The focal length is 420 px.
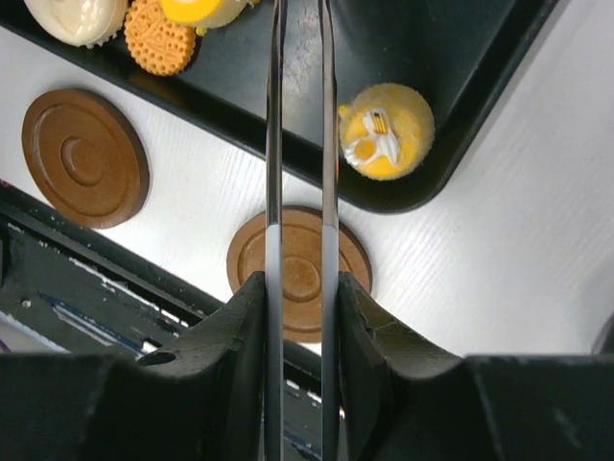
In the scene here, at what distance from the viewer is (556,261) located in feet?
0.83

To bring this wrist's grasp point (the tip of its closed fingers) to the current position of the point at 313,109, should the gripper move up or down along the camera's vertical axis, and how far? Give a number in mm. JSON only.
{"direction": "up", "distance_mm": 93}

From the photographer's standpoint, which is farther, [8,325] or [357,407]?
[8,325]

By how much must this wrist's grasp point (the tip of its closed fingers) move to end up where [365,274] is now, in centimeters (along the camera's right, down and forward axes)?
(4.1, 1.3, 13.4)

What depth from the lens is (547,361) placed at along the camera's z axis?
0.113 feet

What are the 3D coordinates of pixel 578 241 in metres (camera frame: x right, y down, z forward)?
(0.161, 0.007, 0.245)

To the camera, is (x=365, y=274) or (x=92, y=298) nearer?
(x=365, y=274)

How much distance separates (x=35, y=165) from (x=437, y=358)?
0.36 m

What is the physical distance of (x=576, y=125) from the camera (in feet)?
0.73

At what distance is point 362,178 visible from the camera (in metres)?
0.26

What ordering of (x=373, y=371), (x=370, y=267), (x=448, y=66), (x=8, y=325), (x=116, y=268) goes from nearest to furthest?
(x=373, y=371) < (x=448, y=66) < (x=370, y=267) < (x=116, y=268) < (x=8, y=325)

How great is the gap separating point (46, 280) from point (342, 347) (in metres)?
0.38

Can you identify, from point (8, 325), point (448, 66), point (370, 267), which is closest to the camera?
point (448, 66)

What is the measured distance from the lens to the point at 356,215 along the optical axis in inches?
11.04

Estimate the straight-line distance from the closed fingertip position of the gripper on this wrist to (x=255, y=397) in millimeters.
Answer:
56

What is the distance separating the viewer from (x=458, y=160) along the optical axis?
0.22 metres

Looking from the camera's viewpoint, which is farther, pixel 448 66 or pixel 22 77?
pixel 22 77

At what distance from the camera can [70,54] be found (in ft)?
0.89

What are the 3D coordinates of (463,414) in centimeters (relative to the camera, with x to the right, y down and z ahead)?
(1.4, 1.7, 3.7)

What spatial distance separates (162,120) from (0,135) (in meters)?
0.16

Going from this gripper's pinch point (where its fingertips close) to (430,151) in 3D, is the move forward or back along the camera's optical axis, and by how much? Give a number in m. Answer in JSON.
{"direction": "forward", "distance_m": 0.099}

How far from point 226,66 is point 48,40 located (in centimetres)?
12.2

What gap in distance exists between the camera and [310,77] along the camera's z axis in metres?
0.25

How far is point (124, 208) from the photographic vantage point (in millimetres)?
324

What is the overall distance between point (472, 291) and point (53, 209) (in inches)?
13.98

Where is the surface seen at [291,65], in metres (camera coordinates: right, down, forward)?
(-0.010, -0.101, 0.254)

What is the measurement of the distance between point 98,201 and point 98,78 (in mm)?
94
